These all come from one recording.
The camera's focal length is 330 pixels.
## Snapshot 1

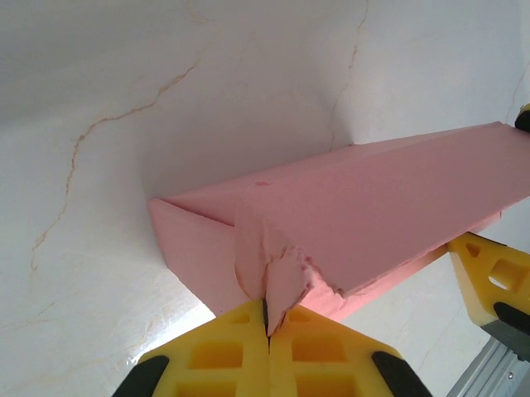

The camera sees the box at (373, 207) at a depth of 8 cm.
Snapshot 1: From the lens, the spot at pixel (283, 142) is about 21 cm away.
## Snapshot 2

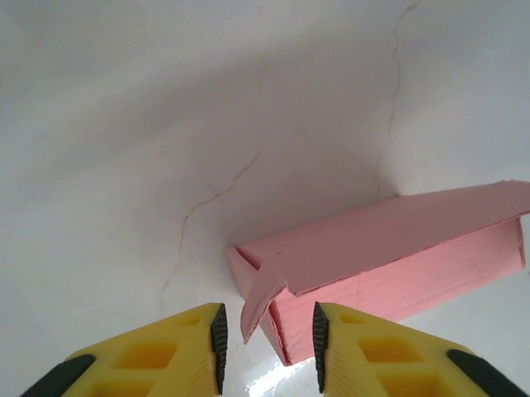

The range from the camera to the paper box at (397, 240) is 15 cm.
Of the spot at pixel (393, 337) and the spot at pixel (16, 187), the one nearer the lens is the spot at pixel (393, 337).
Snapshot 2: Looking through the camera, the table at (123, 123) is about 22 cm away.
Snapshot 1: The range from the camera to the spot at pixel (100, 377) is 17 cm.
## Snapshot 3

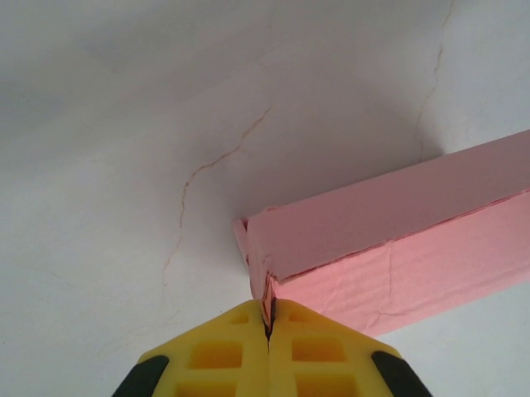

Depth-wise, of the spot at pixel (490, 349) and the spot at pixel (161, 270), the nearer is the spot at pixel (161, 270).
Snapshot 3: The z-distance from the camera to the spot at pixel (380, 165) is 22 cm.
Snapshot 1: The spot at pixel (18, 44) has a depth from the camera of 13 cm.
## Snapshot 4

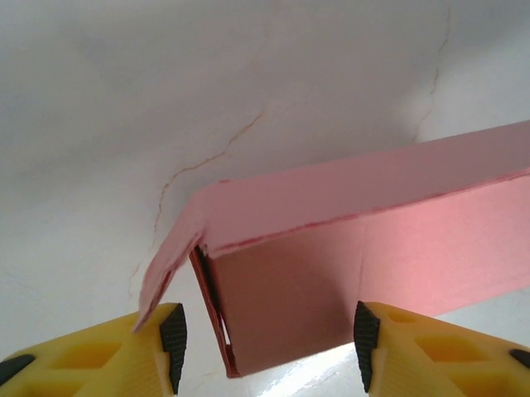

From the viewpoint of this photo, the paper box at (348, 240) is 9 cm away.
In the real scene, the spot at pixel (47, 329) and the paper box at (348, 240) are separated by 17 cm, point to point.
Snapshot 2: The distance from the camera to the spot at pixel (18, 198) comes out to 21 cm.
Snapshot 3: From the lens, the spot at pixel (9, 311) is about 18 cm away.
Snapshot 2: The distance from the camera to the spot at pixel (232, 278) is 24 cm.
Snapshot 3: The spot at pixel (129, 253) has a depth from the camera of 19 cm.
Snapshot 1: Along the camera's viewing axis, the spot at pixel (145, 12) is 16 cm out.
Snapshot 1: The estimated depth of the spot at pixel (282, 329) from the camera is 7 cm.
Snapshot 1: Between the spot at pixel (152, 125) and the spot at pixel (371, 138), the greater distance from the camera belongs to the spot at pixel (371, 138).
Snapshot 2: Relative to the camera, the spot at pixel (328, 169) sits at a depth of 26 cm.
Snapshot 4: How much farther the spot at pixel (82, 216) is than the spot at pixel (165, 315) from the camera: 9 cm.
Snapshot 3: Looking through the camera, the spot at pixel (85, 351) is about 19 cm away.
